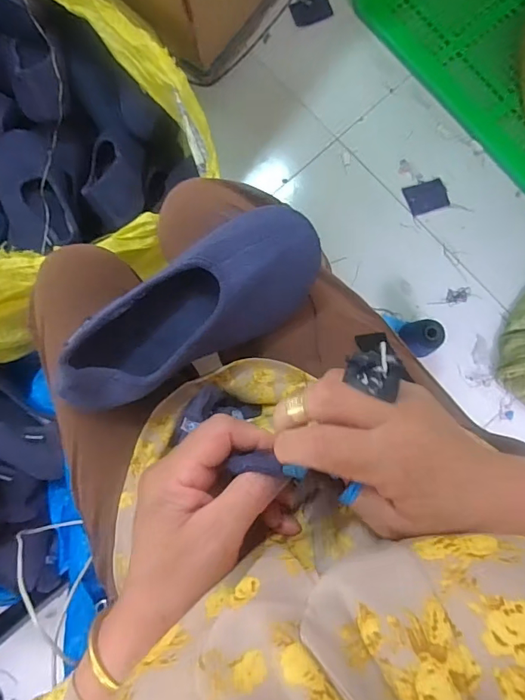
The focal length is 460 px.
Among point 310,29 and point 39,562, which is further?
point 310,29

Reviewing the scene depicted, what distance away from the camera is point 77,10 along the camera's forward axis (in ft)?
2.334

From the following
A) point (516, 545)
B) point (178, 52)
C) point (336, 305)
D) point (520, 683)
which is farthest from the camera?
point (178, 52)

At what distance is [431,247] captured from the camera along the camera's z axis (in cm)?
91.2

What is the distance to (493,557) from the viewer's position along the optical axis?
20.0 centimetres

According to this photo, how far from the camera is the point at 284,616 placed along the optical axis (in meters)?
0.191

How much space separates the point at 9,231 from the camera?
731 millimetres

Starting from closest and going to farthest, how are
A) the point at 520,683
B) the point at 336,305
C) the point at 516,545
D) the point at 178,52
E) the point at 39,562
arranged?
the point at 520,683 < the point at 516,545 < the point at 336,305 < the point at 39,562 < the point at 178,52

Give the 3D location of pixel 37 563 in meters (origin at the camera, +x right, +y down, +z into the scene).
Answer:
(-0.311, 0.297, 0.642)

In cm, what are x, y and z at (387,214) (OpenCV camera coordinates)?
(24.8, -26.9, 92.0)

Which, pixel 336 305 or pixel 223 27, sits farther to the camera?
pixel 223 27

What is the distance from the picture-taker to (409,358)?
42.8 centimetres

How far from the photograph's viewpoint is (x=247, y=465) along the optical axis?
0.250 meters

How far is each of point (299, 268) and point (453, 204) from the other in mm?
692

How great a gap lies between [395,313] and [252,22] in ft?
2.162

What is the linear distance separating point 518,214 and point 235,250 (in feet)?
2.506

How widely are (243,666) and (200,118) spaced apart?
657 millimetres

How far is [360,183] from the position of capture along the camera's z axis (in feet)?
3.046

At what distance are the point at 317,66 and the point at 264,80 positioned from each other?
114 mm

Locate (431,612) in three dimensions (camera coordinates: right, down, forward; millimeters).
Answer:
(67, 104, 184)

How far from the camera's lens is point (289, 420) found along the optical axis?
0.242 m

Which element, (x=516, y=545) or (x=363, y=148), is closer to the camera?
(x=516, y=545)

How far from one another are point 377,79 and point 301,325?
77.7cm
